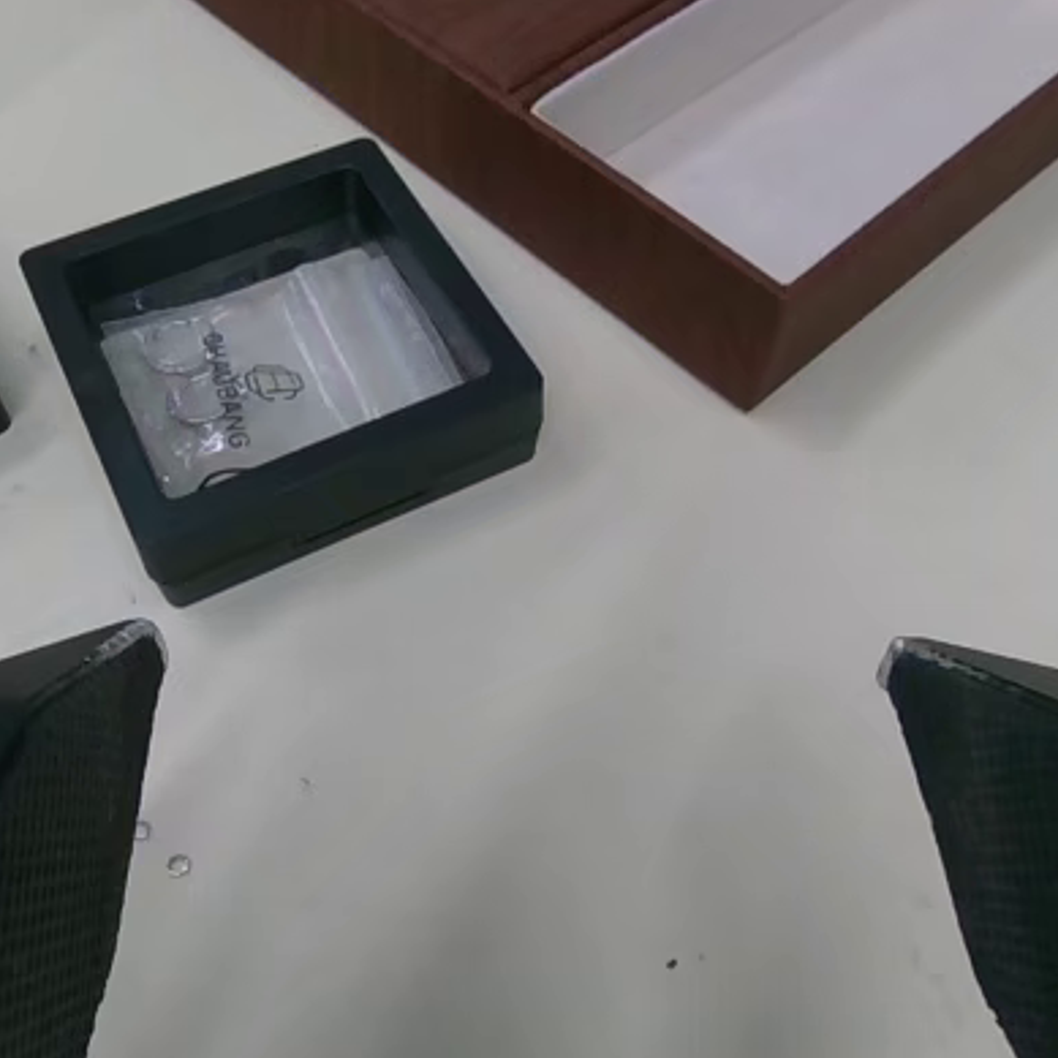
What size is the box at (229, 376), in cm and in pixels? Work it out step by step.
Physical size ≈ 6.6 cm
Edge pixels: (92, 435), (468, 276)
Apparent size = √((468 − 92)² + (435 − 276)²) = 408 px
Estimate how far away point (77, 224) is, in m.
0.207
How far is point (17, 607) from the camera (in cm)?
16.4
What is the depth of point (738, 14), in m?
0.215
